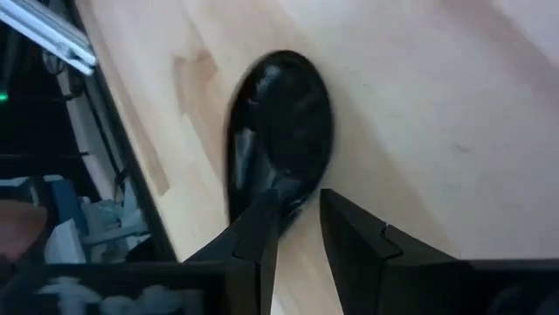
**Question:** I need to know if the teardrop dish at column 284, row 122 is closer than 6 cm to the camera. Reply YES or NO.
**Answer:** NO.

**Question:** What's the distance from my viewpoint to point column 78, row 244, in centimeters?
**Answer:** 49.2 cm.

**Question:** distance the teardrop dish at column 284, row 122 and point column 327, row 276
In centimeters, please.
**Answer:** 6.3 cm.

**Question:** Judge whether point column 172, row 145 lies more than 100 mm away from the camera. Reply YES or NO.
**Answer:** YES.

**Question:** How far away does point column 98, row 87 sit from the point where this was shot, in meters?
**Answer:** 0.225 m.

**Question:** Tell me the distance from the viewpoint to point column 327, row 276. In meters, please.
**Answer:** 0.113 m.

